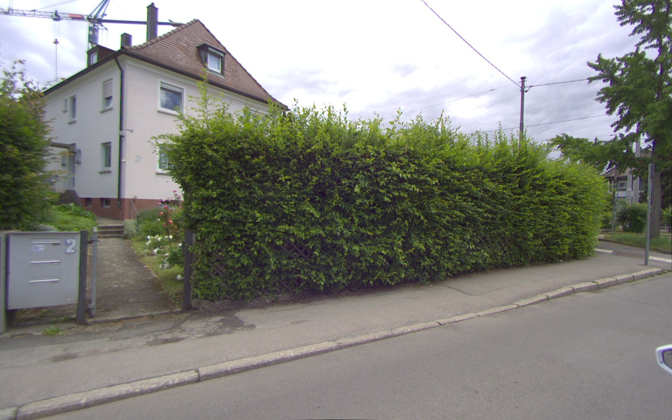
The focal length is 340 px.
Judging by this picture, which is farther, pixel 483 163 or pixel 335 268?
pixel 483 163

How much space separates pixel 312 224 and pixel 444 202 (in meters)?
3.19

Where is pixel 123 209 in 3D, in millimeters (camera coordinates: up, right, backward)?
(115, -9534, -15271)

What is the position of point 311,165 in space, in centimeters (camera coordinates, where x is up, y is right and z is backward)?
(78, -46, -593)

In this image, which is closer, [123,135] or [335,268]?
[335,268]

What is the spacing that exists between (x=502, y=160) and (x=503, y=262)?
8.39 feet

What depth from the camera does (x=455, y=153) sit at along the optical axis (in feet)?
25.2

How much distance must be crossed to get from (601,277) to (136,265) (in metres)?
10.4

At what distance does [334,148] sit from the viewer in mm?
6288

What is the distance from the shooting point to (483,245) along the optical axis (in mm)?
8112

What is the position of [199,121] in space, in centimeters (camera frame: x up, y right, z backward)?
(129, -206, -509)

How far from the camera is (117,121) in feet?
50.5

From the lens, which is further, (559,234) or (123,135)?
(123,135)

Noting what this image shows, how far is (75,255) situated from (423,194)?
5.84 m

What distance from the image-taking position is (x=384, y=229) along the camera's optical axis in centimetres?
678

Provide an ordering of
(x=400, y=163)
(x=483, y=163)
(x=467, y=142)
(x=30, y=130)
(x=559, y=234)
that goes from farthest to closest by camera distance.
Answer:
(x=559, y=234)
(x=467, y=142)
(x=483, y=163)
(x=400, y=163)
(x=30, y=130)

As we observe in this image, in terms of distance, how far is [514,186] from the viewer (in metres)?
8.72

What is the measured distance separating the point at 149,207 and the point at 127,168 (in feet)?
10.4

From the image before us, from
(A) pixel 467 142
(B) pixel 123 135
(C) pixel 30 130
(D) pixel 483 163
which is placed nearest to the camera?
(C) pixel 30 130

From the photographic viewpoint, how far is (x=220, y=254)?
17.2 feet

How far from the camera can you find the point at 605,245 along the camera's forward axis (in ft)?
44.8

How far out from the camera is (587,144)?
60.7ft

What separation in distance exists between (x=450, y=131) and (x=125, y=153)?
14045 mm
